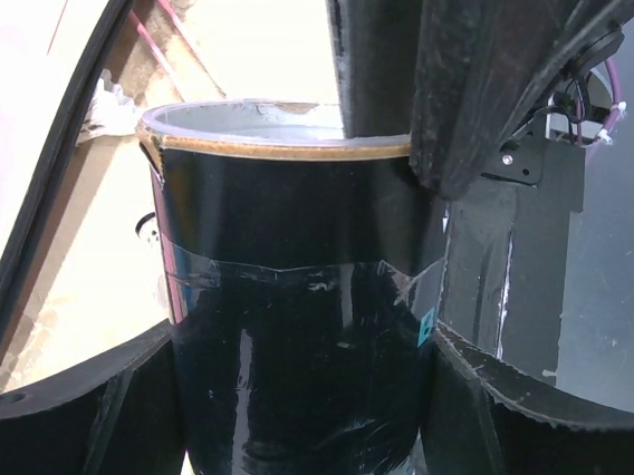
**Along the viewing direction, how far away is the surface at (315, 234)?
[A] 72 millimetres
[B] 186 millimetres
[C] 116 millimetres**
A

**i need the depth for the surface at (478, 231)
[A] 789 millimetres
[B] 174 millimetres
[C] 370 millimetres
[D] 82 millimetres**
C

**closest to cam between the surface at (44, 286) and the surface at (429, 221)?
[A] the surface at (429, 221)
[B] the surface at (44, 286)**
A

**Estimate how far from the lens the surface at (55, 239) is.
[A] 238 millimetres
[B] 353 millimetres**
B

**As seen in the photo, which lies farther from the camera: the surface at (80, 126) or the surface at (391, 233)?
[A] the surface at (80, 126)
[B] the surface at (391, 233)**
A

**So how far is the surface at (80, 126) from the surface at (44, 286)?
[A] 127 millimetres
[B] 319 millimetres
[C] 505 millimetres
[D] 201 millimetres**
A

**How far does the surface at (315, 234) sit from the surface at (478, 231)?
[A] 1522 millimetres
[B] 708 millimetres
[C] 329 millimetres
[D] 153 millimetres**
C

